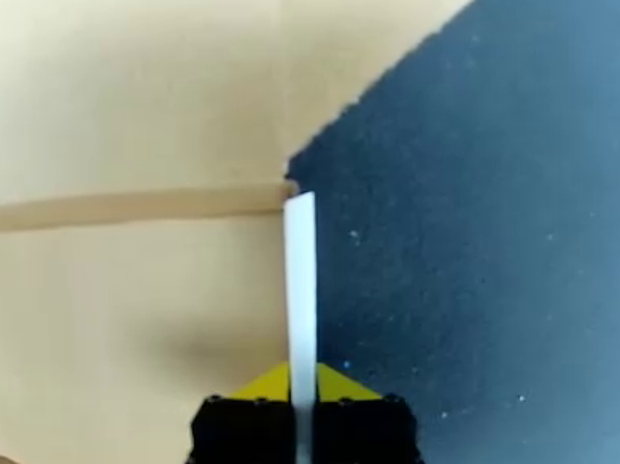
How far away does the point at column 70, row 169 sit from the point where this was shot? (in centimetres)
About 10.5 cm
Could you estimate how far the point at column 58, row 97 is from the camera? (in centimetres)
About 9.9 cm
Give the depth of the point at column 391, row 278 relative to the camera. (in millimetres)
About 111 mm
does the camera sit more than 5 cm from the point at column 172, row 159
Yes
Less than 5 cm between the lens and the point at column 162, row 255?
No
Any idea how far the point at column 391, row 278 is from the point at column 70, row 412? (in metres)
About 0.145 m
